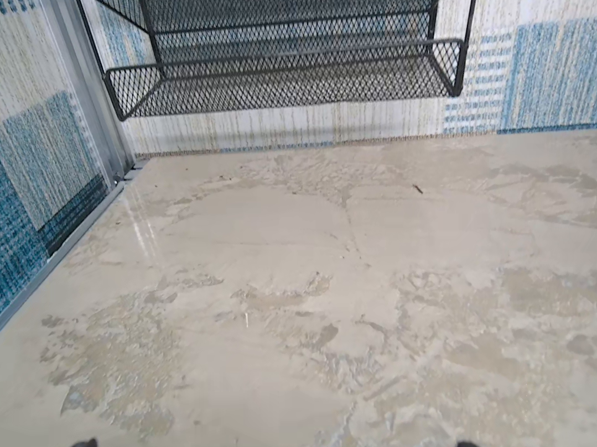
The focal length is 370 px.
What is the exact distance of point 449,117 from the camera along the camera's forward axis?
17.46 inches

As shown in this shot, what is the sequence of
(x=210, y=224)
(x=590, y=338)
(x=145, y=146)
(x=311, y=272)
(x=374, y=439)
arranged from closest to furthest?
(x=374, y=439)
(x=590, y=338)
(x=311, y=272)
(x=210, y=224)
(x=145, y=146)

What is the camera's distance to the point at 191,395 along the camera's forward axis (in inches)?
8.05

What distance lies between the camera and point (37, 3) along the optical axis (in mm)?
384

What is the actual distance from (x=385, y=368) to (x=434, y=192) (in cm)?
16.7

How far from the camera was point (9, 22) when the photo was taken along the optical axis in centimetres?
35.0

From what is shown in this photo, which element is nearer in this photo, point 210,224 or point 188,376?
point 188,376

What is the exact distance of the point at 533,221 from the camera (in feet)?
0.922

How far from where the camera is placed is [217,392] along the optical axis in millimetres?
204

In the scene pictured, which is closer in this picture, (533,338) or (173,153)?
(533,338)

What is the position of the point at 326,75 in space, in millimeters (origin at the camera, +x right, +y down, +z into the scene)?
(30, -156, 417)

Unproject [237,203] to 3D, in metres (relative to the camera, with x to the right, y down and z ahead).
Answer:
(-0.057, -0.018, 0.340)

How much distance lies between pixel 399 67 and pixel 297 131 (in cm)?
12.8

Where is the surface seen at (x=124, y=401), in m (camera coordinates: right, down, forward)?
(-0.099, 0.094, 0.206)

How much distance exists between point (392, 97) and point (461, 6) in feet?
0.381

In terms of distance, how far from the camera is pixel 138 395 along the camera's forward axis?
0.208 meters

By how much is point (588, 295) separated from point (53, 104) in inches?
20.15

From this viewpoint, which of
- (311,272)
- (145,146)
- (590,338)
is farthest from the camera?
(145,146)

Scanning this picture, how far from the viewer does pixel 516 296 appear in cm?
23.3

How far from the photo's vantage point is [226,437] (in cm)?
18.6

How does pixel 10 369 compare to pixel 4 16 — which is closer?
pixel 10 369

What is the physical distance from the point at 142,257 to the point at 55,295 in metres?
0.067

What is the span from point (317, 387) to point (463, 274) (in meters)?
0.121
